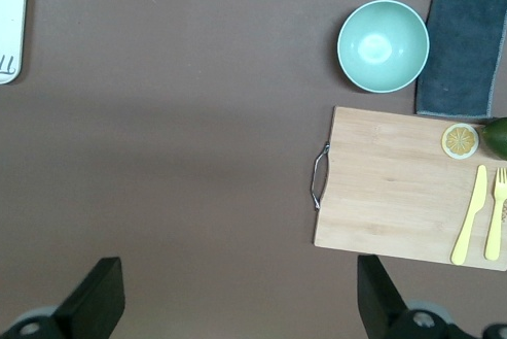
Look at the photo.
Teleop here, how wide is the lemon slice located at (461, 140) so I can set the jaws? For the lemon slice located at (461, 140), the width is 58 millimeters.
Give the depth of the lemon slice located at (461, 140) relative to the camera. The estimated depth of the lemon slice located at (461, 140) from the camera is 629 millimeters.
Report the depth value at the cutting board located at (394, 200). By my estimate, the cutting board located at (394, 200) is 646 millimeters from the camera.
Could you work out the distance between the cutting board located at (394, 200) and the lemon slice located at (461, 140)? The estimated distance from the lemon slice located at (461, 140) to the cutting board located at (394, 200) is 142 millimeters.
